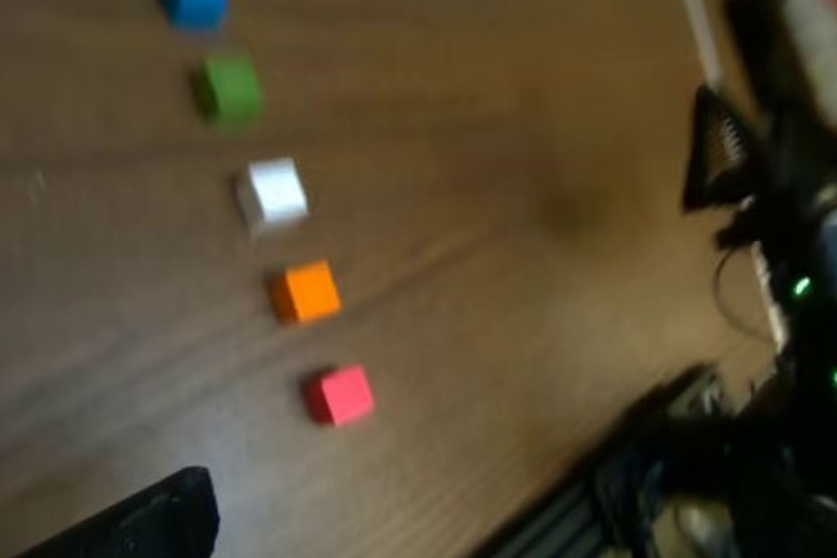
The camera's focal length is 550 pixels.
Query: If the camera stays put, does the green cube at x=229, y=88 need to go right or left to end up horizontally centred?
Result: Right
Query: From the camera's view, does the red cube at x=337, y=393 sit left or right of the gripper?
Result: Left
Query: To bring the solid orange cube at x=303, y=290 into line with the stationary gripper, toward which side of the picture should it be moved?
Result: Right
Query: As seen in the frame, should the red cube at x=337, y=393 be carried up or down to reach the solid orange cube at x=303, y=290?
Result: Up
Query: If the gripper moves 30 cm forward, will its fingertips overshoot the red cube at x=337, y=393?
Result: Yes
